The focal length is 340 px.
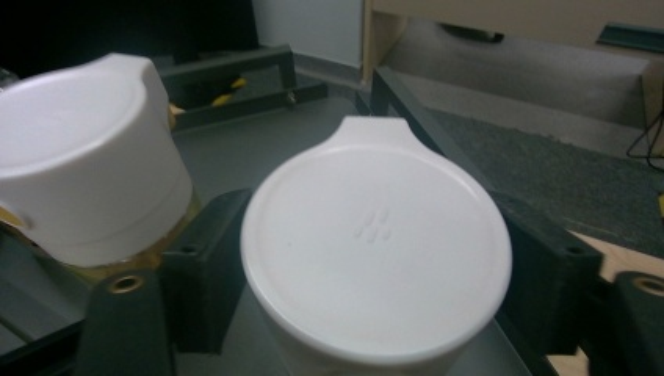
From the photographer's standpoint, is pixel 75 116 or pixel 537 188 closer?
pixel 75 116

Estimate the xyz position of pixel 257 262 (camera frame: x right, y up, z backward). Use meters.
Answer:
(-0.014, -0.014, -0.063)

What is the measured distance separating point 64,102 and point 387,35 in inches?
76.08

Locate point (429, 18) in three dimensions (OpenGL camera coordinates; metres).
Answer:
(0.405, 0.702, -1.397)

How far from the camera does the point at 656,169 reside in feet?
4.234

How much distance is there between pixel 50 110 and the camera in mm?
127

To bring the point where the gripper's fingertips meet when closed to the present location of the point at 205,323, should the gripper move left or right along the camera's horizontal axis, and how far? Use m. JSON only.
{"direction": "left", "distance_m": 0.034}

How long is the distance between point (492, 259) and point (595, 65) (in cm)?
230.4

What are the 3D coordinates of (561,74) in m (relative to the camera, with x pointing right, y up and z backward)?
(1.187, 0.588, -1.745)

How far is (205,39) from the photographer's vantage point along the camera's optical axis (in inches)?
58.06

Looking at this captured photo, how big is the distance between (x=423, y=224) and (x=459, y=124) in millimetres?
1574

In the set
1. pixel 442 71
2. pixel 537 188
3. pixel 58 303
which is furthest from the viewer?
pixel 442 71

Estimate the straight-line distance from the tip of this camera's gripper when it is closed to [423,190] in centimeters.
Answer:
4.0

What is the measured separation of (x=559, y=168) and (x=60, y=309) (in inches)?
60.72

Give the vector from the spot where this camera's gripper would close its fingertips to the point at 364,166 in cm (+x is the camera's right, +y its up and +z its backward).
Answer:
(-0.1, 1.2, 3.3)

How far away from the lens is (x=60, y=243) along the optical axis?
13.1cm

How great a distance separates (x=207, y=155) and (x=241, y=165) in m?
0.036

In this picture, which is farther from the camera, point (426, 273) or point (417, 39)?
point (417, 39)

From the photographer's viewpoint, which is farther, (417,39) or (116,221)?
(417,39)

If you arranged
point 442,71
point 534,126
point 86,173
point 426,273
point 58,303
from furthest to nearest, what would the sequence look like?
point 442,71
point 534,126
point 58,303
point 86,173
point 426,273

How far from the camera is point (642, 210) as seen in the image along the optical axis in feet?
3.846

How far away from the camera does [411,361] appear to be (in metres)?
0.053

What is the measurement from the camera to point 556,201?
1.216 meters

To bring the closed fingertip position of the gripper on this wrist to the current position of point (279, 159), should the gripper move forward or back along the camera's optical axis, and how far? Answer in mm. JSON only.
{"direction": "forward", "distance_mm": 193}

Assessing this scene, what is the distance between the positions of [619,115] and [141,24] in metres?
2.062

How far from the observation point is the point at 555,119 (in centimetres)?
151.3

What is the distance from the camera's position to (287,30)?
1741mm
